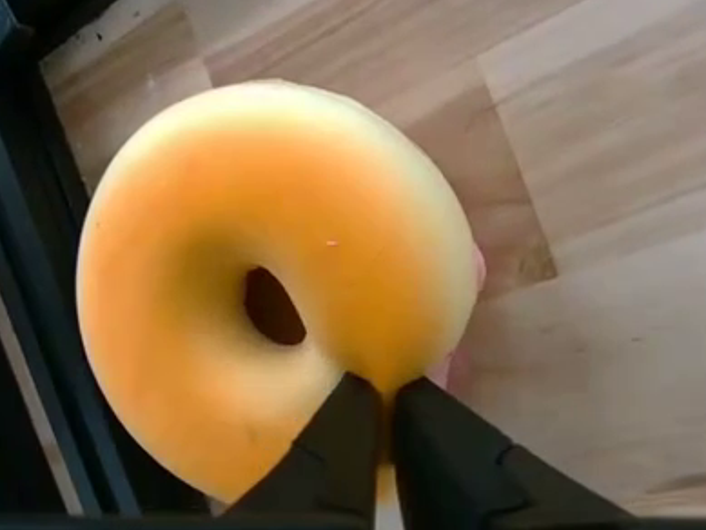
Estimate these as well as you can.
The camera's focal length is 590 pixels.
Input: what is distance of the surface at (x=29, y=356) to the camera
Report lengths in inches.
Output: 5.5
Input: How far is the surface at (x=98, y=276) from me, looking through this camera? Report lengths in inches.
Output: 4.4
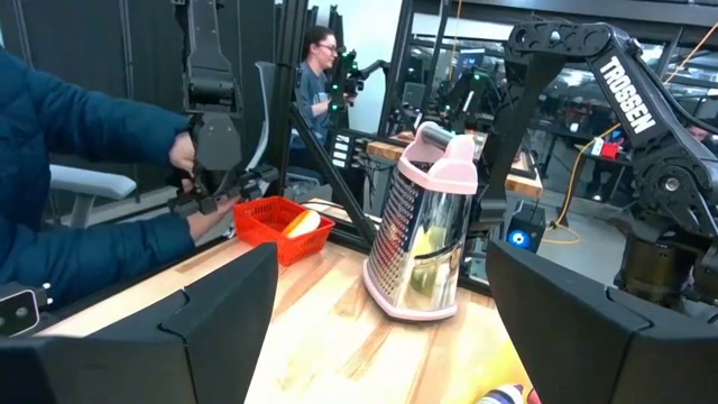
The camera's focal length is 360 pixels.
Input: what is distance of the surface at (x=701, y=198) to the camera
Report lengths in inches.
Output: 13.0
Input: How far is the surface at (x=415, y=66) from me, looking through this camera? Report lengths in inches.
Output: 132.6
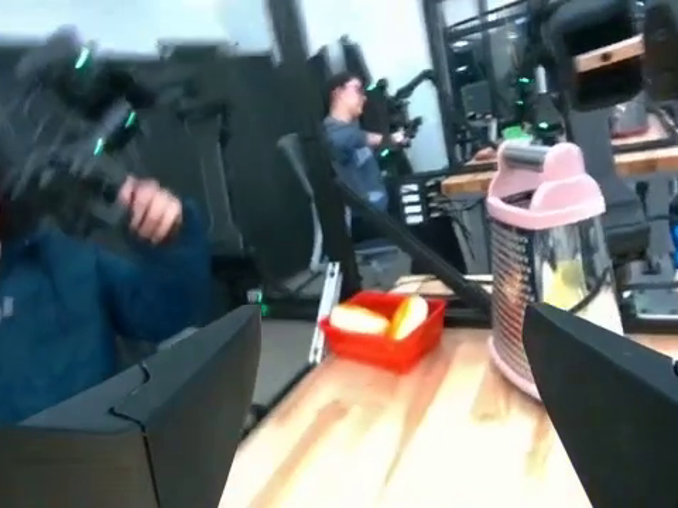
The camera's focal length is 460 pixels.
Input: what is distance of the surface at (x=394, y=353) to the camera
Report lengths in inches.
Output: 22.6
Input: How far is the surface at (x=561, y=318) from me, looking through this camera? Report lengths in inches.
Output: 3.7
